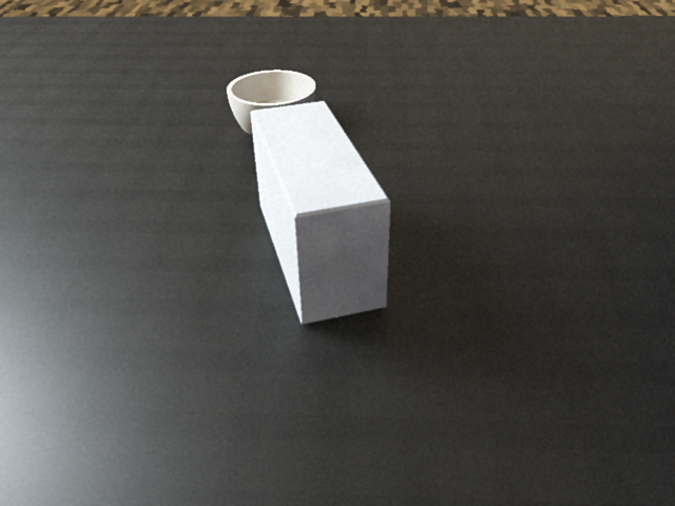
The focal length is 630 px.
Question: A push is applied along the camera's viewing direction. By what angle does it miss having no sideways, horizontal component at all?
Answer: 53°

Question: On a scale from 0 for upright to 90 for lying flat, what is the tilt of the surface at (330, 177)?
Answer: 90°

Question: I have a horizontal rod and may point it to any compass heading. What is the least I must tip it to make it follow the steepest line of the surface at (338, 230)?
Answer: 90°

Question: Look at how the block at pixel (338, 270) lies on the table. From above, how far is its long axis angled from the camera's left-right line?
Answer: 74°

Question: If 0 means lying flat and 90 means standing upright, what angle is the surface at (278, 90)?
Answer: 76°

